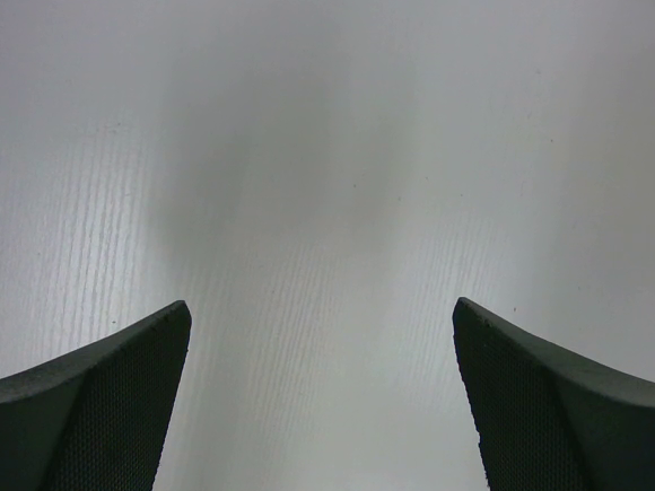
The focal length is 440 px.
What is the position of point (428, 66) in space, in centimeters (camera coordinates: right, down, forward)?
(7.0, -12.5, 30.9)

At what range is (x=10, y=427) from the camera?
0.210ft

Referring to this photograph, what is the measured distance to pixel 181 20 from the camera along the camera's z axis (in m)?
0.256

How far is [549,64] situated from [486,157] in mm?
89

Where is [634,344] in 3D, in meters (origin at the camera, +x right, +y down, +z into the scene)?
(0.287, 0.093, 0.412)

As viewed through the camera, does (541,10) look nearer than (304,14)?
No

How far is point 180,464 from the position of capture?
0.956ft

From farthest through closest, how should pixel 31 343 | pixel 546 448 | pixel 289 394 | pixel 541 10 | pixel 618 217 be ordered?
1. pixel 618 217
2. pixel 541 10
3. pixel 289 394
4. pixel 31 343
5. pixel 546 448

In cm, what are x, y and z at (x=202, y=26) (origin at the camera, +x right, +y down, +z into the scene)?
(-7.4, -12.9, 26.0)

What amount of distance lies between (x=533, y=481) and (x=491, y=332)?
0.115ft

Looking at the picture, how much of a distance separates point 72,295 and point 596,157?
0.402 metres

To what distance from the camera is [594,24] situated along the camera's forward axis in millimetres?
347

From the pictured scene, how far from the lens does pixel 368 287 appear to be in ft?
1.041

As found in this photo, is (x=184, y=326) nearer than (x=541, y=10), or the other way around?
(x=184, y=326)

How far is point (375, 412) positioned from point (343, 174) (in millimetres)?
180

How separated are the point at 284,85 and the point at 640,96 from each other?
12.04 inches

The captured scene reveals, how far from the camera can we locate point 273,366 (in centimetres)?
30.3

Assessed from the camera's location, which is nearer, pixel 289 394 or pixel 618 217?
pixel 289 394

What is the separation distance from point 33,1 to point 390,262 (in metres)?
0.261

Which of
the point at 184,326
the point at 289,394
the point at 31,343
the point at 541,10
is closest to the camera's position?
the point at 184,326

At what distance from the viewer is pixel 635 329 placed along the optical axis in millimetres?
409

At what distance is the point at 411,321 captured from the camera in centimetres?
33.3

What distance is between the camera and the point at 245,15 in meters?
0.267
